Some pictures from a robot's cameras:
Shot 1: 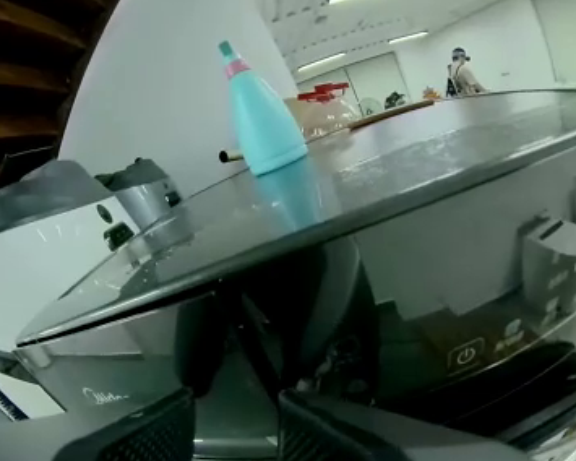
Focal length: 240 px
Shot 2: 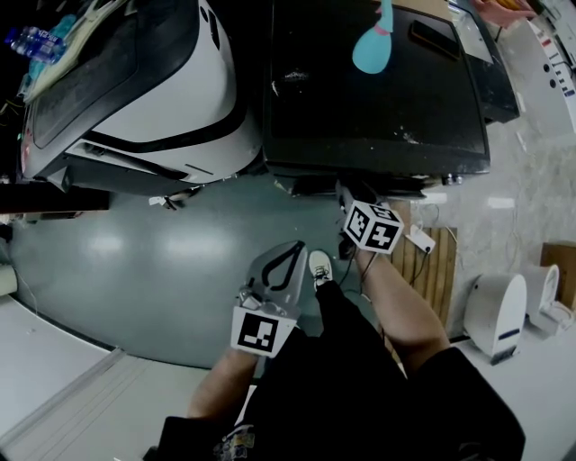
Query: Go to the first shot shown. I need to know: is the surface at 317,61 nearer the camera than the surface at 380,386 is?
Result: No.
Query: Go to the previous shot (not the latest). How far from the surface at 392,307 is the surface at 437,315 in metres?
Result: 0.021 metres.
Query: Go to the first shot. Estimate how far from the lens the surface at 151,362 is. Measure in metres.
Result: 0.092 metres.
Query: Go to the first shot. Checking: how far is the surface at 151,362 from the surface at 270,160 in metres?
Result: 0.265 metres.
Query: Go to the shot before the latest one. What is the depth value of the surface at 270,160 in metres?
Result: 0.306 metres.
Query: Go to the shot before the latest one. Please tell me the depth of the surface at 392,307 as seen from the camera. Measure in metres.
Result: 0.091 metres.
